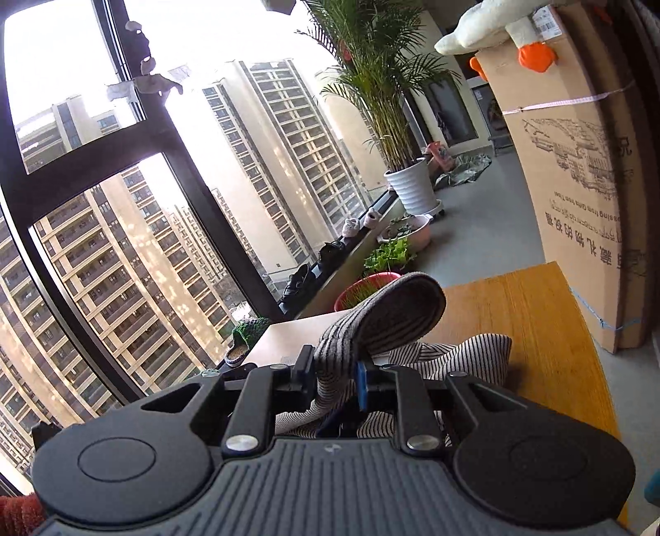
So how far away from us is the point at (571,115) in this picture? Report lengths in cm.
About 44.6 cm.
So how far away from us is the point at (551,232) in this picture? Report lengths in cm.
About 81.4 cm.
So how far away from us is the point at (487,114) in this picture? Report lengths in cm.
About 304.6 cm.
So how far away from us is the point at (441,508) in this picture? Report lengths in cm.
About 3.8 cm.
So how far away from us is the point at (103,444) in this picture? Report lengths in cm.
About 4.4 cm.
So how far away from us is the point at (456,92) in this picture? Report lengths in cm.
About 312.9 cm.
